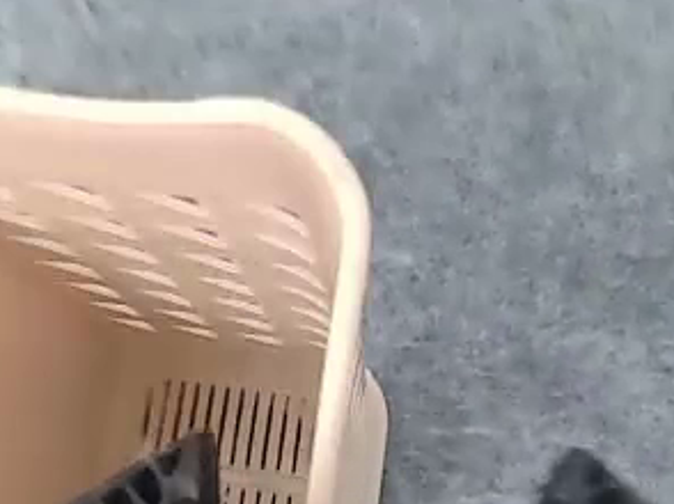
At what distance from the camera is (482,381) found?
0.900ft

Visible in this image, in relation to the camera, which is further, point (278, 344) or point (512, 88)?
point (512, 88)

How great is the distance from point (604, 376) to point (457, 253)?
5.1cm

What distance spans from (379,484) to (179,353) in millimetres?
62

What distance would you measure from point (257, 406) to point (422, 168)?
82mm

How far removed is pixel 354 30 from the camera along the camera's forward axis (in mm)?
306

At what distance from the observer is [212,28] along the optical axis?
1.019 feet

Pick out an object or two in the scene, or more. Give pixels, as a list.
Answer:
- basket [1,331]

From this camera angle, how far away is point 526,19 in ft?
0.99

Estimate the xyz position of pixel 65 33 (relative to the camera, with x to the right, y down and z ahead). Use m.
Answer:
(-0.082, -0.066, 0.315)

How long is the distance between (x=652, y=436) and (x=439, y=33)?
0.13 metres

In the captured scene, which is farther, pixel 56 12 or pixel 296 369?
pixel 56 12

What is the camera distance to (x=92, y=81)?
0.31 metres

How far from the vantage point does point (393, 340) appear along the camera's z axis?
10.99 inches

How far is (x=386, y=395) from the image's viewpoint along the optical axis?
27.5cm

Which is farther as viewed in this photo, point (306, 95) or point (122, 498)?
point (306, 95)

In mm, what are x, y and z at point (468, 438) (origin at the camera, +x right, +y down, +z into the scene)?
(35, 49, 270)

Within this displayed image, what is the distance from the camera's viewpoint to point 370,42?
0.30 metres
